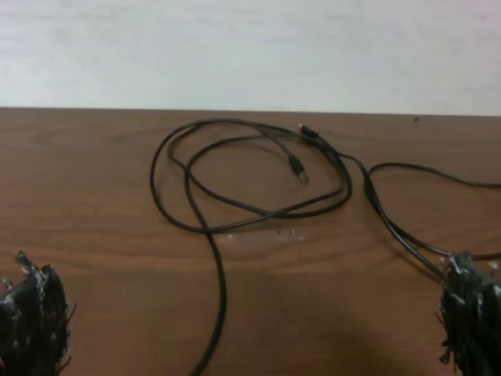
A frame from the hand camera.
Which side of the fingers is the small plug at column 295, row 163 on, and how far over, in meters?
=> 0.058 meters to the right
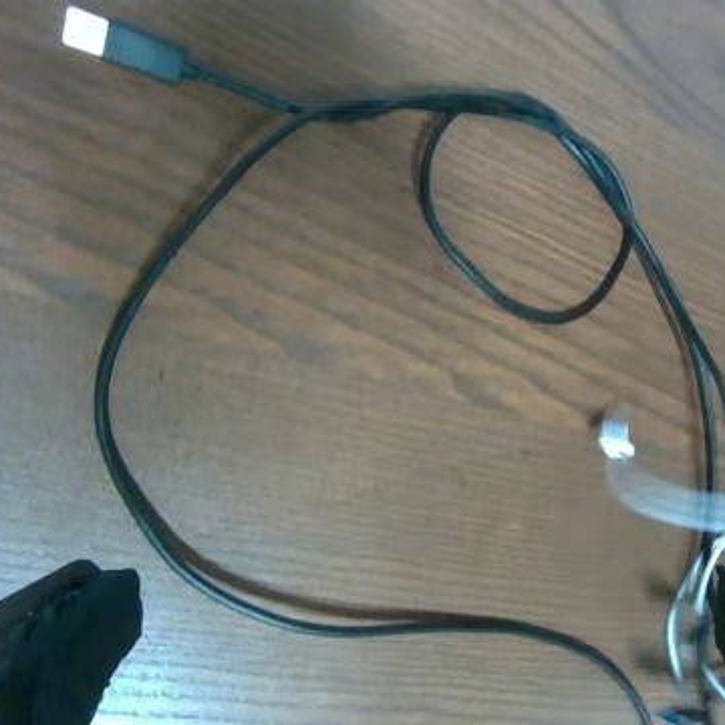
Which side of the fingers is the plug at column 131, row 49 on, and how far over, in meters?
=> 0.111 meters to the left
